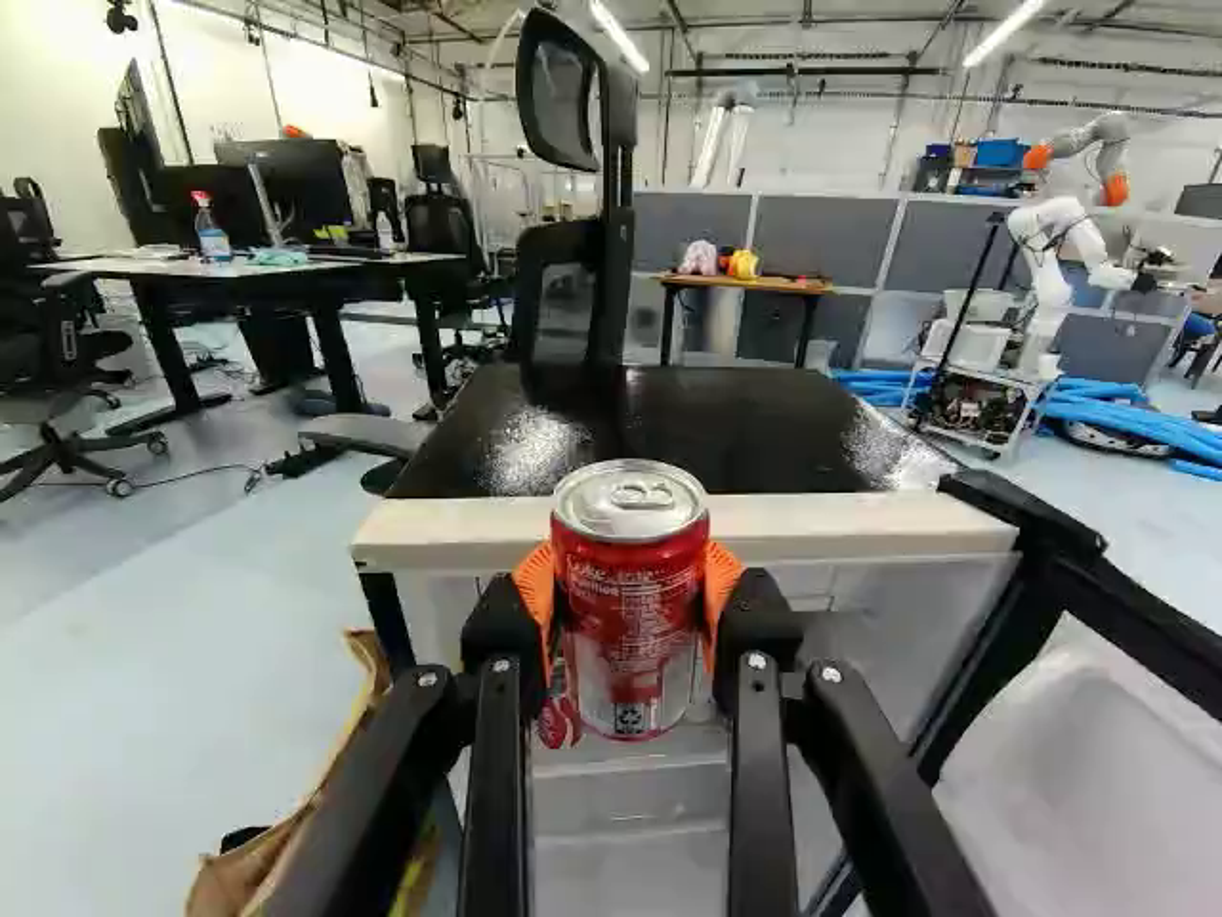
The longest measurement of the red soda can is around 4 inches.
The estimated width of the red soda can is 2 inches.
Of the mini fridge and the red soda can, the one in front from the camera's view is the red soda can.
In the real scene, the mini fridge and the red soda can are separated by 13 inches, point to point.
